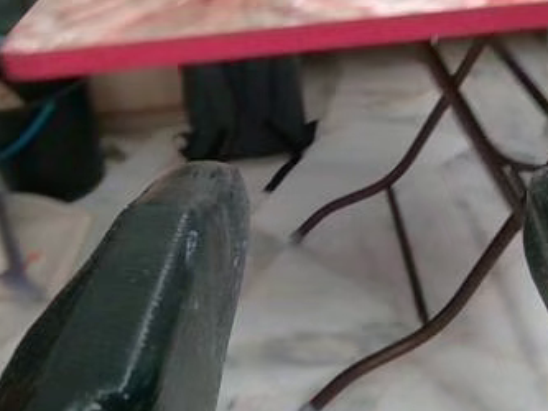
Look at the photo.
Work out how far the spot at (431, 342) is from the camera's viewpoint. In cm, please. 119.4 cm.
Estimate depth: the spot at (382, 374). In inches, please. 45.4 in.
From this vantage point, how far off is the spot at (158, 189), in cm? 8.8 cm.
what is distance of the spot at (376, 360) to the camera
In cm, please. 103.9 cm.
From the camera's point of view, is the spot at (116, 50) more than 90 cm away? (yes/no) No.
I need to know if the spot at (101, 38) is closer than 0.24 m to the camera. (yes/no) No.
